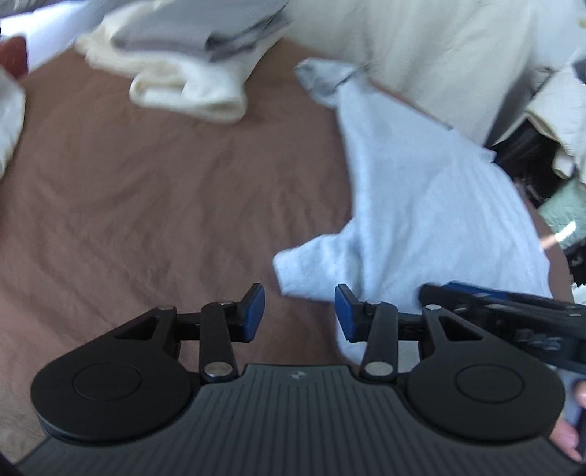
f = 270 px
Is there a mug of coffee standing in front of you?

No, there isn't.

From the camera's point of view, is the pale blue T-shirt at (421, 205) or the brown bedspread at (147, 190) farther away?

The pale blue T-shirt.

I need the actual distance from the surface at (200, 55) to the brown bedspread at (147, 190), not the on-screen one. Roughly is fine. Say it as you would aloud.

Seven inches.

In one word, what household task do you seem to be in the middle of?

Folding

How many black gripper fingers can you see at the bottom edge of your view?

Two

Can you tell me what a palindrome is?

A palindrome is a word or phrase that reads the same forwards and backwards, such as 'level'.

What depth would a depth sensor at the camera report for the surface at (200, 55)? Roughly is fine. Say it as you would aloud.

Ten inches.

